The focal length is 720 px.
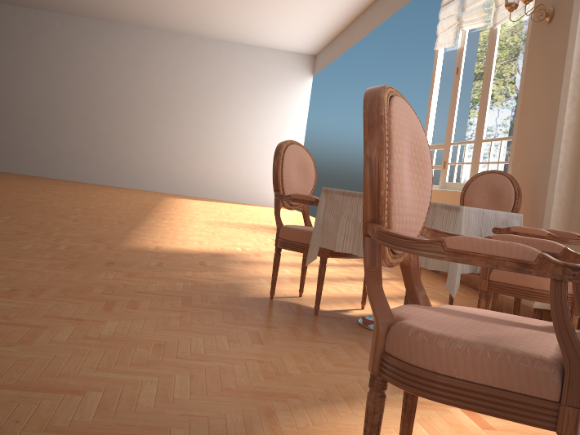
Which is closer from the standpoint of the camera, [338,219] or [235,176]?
[338,219]

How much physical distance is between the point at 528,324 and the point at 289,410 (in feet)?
2.78

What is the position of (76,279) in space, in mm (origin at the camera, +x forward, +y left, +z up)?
(3978, 1157, -335)

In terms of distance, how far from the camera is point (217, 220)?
34.0 ft

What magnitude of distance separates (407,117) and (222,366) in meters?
1.33

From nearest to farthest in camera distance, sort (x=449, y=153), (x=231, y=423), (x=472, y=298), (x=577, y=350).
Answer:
1. (x=577, y=350)
2. (x=231, y=423)
3. (x=472, y=298)
4. (x=449, y=153)

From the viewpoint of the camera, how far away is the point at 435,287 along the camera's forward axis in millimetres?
5796

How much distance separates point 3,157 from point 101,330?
1607 cm

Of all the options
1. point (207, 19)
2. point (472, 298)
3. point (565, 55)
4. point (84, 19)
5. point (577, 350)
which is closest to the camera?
point (577, 350)

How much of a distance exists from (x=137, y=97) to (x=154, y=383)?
53.6 ft

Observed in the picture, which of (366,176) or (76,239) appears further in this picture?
(76,239)

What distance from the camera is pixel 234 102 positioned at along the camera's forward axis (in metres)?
18.2

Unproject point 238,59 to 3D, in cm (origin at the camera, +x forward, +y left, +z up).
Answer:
(1818, 131, 400)

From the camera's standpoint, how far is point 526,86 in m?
4.72

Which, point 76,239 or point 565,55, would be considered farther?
point 76,239

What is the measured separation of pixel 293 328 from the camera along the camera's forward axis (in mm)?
3428

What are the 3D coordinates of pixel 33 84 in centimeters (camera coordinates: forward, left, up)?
(1759, 619, 323)

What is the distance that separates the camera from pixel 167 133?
59.3ft

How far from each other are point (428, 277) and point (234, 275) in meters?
2.21

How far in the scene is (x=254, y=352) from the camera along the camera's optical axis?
9.40 ft

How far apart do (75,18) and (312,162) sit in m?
15.0

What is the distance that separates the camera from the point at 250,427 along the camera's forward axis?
6.58 feet

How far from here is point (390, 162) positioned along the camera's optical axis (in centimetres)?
150
